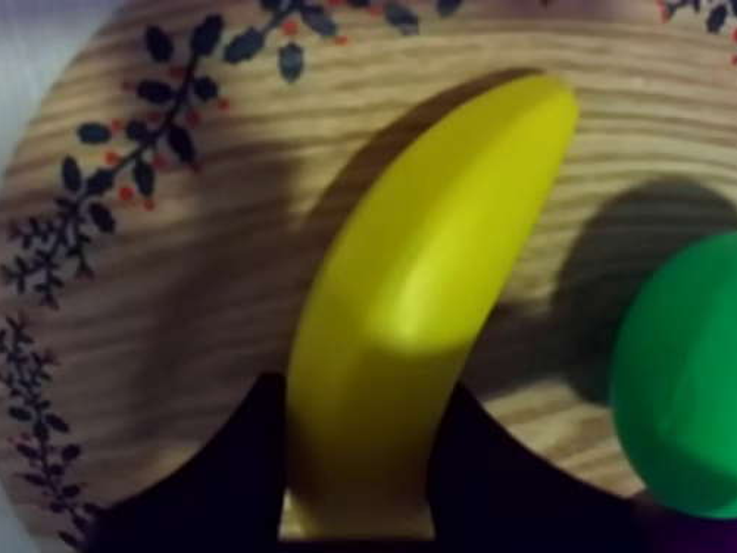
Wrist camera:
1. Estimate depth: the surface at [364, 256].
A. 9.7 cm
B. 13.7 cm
A. 9.7 cm
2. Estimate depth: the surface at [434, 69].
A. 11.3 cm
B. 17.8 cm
A. 11.3 cm
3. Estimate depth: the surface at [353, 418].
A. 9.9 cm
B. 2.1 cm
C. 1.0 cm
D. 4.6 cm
A. 9.9 cm
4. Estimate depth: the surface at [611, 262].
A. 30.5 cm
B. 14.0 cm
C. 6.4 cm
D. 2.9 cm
B. 14.0 cm
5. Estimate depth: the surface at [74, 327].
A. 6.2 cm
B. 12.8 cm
B. 12.8 cm
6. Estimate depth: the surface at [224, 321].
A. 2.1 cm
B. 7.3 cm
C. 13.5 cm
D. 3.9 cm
C. 13.5 cm
